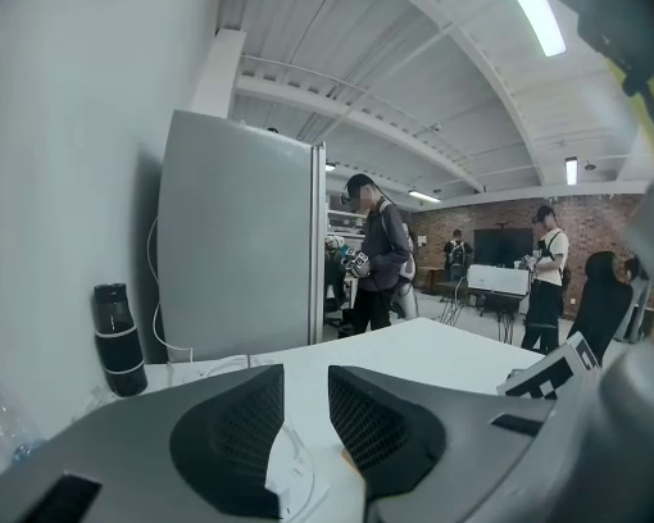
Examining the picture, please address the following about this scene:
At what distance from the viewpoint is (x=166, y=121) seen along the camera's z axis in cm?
55.4

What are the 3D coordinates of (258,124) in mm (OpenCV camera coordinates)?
(-1002, -2089, 2492)

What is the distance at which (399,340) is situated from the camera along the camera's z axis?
708 mm

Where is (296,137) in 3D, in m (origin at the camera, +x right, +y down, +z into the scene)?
(-0.475, -2.079, 2.915)

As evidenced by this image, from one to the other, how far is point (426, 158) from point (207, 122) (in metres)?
3.601

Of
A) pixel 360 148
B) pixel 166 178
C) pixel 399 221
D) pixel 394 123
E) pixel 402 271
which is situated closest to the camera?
pixel 166 178

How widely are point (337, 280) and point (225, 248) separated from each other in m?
1.982

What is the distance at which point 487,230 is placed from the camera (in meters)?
3.850

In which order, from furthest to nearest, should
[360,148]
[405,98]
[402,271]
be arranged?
[360,148] → [405,98] → [402,271]

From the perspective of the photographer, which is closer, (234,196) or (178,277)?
(178,277)

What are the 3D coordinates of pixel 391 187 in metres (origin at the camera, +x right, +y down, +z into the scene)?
(1.555, -1.761, 4.408)

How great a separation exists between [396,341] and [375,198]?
105.9cm

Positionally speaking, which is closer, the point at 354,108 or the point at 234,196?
the point at 234,196

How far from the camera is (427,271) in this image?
4830 millimetres

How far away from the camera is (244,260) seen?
1.831 feet

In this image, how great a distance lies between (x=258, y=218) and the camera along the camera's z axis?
1.908 feet

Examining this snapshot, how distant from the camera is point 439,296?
462.8 centimetres

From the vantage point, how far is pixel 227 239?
52.3 centimetres

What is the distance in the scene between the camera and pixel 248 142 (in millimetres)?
540

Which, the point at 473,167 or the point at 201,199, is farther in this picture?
the point at 473,167

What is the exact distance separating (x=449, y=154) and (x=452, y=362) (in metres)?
3.924

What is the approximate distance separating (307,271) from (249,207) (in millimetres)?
303

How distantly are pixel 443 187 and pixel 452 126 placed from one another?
2.229 m
